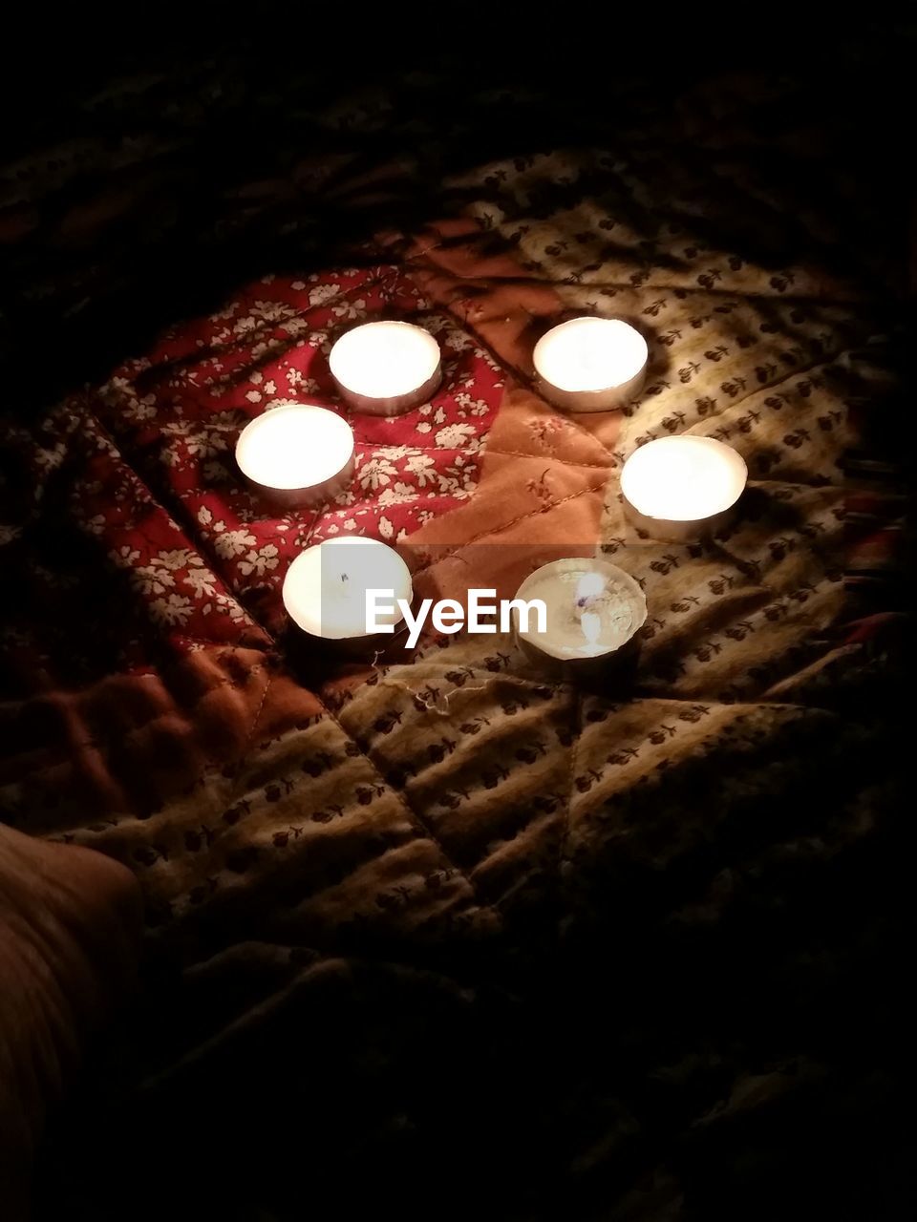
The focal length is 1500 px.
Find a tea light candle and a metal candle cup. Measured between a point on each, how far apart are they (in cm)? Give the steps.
Tea light candle: pixel (581, 615), depth ≈ 42.5 cm
Metal candle cup: pixel (344, 590), depth ≈ 43.9 cm
Difference across the image ≈ 6.9 cm
Depth difference = 43.9 - 42.5 = 1.4 cm
Distance = √(difference across the image² + depth difference²) = √(6.9² + 1.4²) = 7.0 cm
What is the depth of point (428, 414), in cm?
50.1
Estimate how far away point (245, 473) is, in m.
0.48
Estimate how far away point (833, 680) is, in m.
0.41
